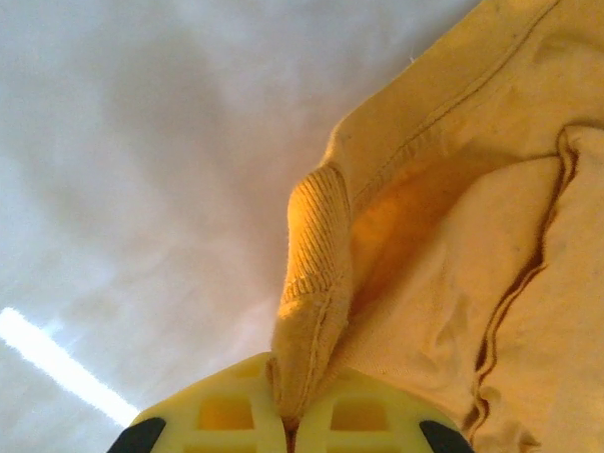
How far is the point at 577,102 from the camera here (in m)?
0.17

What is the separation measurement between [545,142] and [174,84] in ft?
0.51

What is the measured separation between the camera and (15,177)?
0.10 metres

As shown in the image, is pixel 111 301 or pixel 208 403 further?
pixel 111 301

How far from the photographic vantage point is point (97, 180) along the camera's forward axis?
0.354 feet

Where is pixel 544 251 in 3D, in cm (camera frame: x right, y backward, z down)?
(11.7, -19.2, 1.2)

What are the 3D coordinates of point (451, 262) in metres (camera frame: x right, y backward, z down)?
(0.062, -0.165, 0.015)

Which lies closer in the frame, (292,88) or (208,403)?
(208,403)

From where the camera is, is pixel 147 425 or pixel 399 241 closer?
pixel 147 425

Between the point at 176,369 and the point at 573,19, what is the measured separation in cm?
20.0

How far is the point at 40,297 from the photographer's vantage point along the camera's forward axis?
11.1cm

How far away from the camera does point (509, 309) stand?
7.61 inches

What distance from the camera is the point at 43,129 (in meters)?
0.10

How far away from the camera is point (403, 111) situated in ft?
0.46

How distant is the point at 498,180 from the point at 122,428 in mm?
175

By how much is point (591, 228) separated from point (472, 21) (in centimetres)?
12.4

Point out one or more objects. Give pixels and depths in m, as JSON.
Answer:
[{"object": "orange-yellow t-shirt", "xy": [475, 241], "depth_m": 0.171}]

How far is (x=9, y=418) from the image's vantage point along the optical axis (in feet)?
0.39
